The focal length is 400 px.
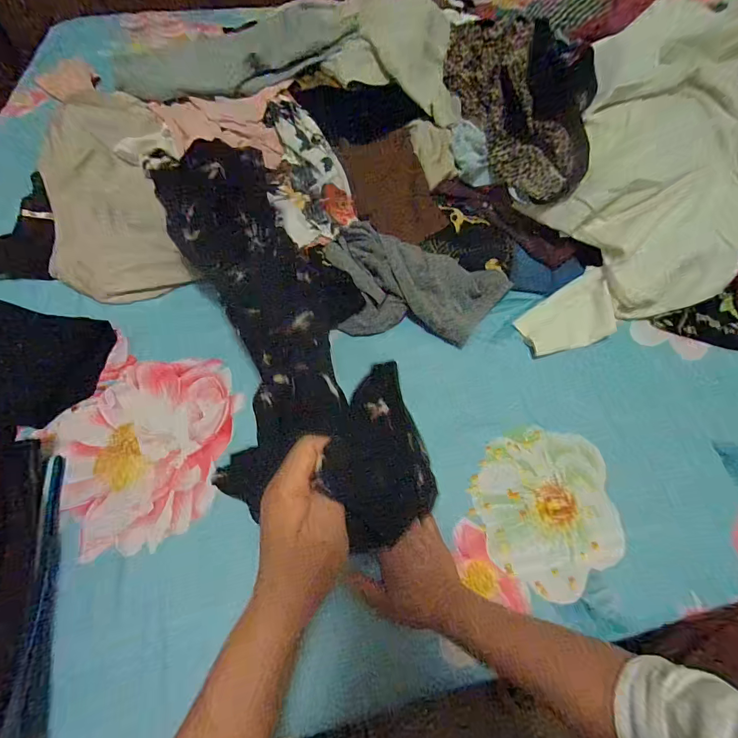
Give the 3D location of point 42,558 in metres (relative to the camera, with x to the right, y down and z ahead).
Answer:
(-0.330, 0.191, 0.403)

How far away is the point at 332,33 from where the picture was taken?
2.638 ft

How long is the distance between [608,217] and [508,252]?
0.143 m

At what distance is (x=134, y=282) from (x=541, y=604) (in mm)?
696

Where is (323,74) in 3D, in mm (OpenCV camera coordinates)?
(-86, -566, 765)

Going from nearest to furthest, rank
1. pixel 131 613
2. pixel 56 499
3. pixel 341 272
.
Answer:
pixel 131 613 → pixel 56 499 → pixel 341 272

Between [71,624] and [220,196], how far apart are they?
1.729 feet

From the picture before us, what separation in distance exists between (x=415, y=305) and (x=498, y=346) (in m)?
0.137

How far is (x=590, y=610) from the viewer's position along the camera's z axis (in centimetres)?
42.2

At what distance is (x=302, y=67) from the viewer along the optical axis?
0.765m

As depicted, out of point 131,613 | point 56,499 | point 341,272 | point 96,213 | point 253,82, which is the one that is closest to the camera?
point 131,613

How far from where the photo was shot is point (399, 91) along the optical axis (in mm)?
765

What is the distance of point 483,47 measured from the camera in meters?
0.829

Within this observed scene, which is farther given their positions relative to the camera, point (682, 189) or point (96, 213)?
point (96, 213)

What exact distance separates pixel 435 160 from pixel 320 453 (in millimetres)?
654

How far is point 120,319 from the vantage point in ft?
1.909

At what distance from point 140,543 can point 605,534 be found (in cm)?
51.8

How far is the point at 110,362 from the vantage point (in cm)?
54.8

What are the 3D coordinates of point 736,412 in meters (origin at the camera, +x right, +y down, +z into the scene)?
(0.491, 0.058, 0.533)

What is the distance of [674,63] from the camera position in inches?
24.84

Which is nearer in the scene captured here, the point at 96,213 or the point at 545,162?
the point at 545,162

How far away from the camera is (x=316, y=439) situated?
0.843 ft

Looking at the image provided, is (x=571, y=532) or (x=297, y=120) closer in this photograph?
(x=571, y=532)
